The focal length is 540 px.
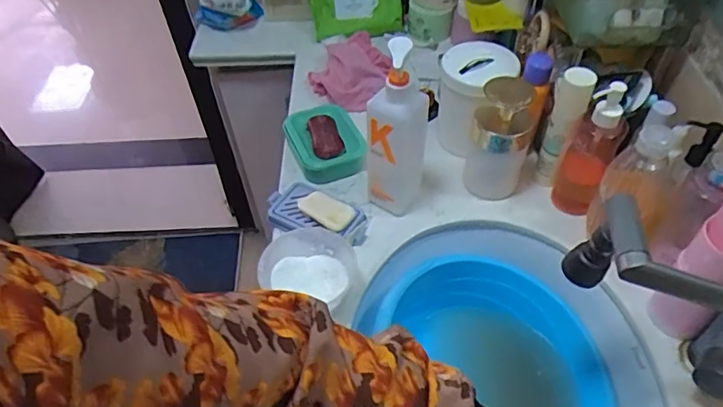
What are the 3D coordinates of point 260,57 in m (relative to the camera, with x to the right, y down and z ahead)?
(-0.200, -0.289, 1.065)

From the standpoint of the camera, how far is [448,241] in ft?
2.514

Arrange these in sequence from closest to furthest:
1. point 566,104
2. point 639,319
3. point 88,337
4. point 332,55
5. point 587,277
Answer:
1. point 88,337
2. point 587,277
3. point 639,319
4. point 566,104
5. point 332,55

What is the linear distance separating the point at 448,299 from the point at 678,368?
0.296 metres

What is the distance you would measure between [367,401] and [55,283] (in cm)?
21.0

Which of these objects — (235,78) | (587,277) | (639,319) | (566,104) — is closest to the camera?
(587,277)

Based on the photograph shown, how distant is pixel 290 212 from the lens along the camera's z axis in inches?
29.29

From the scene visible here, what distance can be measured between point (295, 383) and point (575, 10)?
614 millimetres

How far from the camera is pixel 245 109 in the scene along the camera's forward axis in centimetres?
120.2

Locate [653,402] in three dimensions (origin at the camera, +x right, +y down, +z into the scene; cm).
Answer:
(33.8, 23.1, 62.4)

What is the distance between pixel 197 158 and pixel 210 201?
18.8cm

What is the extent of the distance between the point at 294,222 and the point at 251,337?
0.431m

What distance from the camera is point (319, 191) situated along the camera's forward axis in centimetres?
78.2

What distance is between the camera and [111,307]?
0.763ft

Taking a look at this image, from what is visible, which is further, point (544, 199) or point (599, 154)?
point (544, 199)

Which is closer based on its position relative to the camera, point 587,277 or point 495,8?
point 587,277

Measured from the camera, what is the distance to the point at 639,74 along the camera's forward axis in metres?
0.709

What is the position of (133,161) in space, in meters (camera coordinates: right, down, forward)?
(-0.838, -0.154, 1.977)

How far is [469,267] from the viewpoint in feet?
2.433

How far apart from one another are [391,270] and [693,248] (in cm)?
35.1

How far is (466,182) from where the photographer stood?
79.9 cm

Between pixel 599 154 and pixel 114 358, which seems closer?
pixel 114 358

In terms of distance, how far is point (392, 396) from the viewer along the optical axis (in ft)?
1.160
